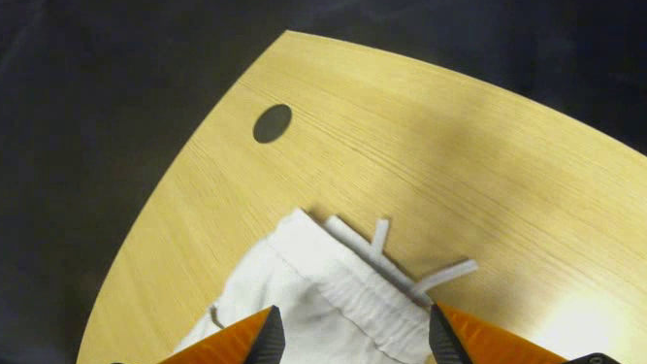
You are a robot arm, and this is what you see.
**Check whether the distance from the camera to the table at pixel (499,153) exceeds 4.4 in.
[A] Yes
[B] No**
[A] Yes

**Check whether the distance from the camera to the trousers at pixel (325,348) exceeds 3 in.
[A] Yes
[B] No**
[A] Yes

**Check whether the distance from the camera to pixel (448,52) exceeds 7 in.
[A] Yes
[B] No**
[A] Yes

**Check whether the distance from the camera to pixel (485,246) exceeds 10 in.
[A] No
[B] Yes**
[A] No

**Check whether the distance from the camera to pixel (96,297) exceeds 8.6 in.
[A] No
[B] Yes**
[B] Yes

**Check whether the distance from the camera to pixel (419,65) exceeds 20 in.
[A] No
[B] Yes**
[A] No

